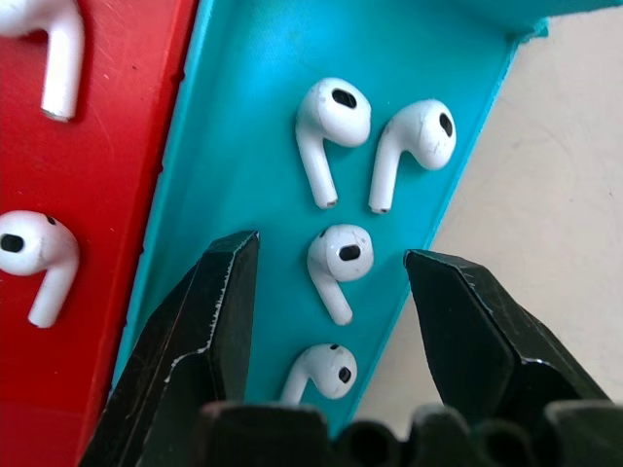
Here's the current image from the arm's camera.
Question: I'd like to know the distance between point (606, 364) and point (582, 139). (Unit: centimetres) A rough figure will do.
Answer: 8 centimeters.

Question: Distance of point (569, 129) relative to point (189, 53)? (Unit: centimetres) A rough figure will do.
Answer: 11 centimeters.

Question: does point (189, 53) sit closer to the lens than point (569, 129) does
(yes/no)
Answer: Yes.

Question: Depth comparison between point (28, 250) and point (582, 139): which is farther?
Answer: Point (582, 139).

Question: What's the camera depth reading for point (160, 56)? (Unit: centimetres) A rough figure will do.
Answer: 8 centimeters.

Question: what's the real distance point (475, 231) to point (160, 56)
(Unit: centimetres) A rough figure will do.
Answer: 9 centimeters.

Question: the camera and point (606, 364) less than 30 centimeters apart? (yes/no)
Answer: Yes.

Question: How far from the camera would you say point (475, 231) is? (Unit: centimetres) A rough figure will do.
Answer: 11 centimeters.

